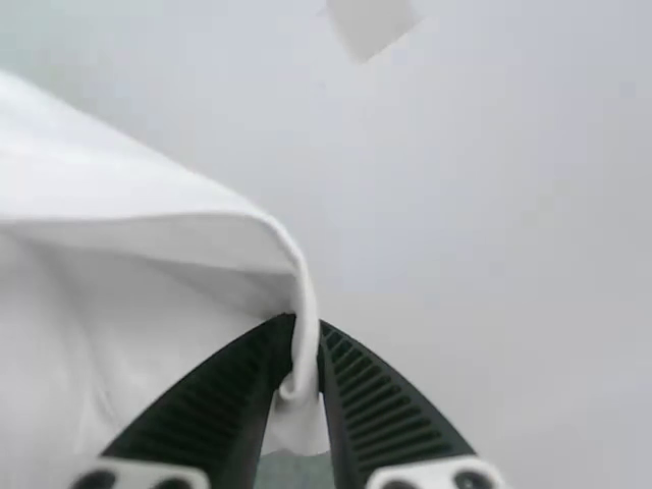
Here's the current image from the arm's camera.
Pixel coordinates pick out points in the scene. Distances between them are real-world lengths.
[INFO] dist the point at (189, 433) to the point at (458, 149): 0.29 metres.
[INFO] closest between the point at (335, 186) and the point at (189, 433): The point at (189, 433).
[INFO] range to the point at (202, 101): 0.34 metres.
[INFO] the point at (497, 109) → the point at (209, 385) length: 0.29 metres.
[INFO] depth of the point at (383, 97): 0.32 metres.
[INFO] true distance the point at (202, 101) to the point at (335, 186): 0.12 metres.
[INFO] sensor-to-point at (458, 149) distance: 0.33 metres.
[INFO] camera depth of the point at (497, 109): 0.32 metres.
